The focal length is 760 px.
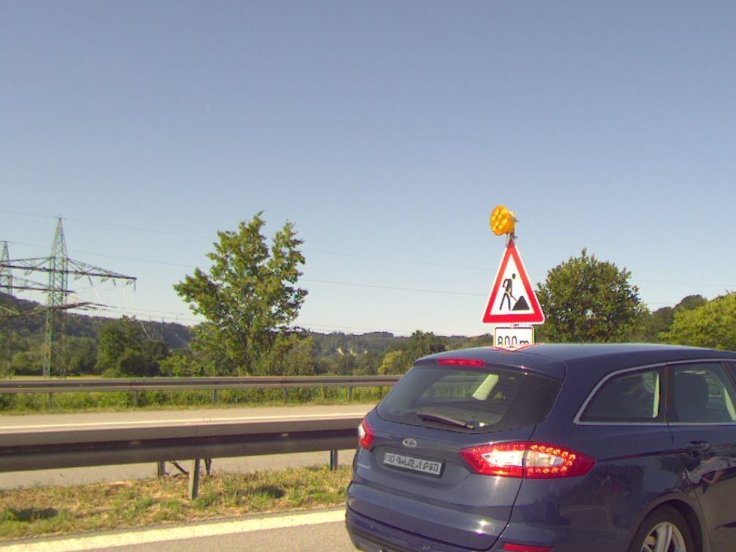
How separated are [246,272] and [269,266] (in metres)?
2.21

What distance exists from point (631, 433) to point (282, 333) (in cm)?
2578

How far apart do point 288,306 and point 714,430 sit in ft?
77.0

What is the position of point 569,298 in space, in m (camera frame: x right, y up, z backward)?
(10.78, -1.15, -40.40)

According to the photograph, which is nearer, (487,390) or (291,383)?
(487,390)

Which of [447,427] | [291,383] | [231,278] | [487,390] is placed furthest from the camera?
[231,278]

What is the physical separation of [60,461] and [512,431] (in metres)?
4.00

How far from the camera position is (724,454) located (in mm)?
4302

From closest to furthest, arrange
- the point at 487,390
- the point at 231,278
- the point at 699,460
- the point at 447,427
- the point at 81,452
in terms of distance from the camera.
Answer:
the point at 447,427, the point at 699,460, the point at 487,390, the point at 81,452, the point at 231,278

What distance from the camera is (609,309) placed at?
4074 centimetres

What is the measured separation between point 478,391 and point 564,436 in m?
1.69

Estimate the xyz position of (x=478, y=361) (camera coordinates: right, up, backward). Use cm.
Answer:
(60, -44, -409)

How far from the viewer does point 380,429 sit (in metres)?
4.20

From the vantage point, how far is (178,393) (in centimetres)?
2216

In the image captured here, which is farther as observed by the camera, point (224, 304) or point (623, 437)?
point (224, 304)

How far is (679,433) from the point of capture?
13.6ft

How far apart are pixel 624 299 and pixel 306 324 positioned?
63.6 ft

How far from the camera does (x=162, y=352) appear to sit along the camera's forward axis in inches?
1113

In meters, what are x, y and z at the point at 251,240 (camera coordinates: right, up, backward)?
(-4.27, 1.22, -28.41)

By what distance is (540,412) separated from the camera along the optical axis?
372 cm

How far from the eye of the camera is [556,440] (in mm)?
3555

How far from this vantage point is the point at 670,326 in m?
46.2

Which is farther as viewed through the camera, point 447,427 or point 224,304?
point 224,304
